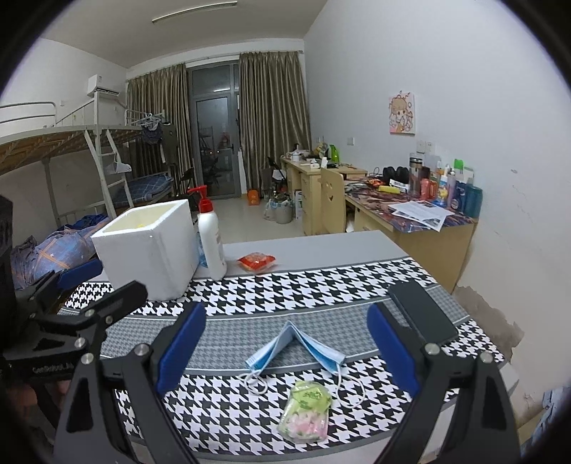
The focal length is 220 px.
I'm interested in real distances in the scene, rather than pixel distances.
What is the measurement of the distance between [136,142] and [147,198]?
151.1cm

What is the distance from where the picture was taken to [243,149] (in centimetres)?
349.9

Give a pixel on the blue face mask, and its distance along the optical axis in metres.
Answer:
(318, 351), 0.265 metres

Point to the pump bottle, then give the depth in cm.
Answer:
(210, 243), 41.6 cm

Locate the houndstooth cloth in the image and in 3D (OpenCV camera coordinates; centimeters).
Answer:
[321, 286], at (7.1, 8.5, 42.8)

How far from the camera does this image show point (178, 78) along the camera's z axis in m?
2.673

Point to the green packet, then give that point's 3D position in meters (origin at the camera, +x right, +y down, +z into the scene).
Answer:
(307,410), at (0.023, 0.181, 0.186)

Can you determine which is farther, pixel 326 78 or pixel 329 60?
pixel 326 78

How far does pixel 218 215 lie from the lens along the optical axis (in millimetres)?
3161

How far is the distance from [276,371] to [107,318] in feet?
0.767

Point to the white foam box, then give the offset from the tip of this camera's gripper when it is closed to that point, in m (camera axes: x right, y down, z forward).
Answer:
(149, 246), offset (-0.235, -0.031, 0.196)

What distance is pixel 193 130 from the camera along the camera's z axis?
3.310 metres

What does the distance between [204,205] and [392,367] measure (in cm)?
41.0

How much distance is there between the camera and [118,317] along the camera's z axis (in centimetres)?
9.8

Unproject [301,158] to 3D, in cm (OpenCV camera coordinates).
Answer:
(21.4, -114.7, 279.3)

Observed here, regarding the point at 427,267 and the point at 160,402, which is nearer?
the point at 160,402

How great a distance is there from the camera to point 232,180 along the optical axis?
387.5 centimetres

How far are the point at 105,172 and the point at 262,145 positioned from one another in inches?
102.47

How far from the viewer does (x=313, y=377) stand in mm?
249

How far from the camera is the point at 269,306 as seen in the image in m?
0.384

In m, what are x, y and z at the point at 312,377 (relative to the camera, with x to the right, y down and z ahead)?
(0.035, 0.177, 0.249)

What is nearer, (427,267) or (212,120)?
(427,267)
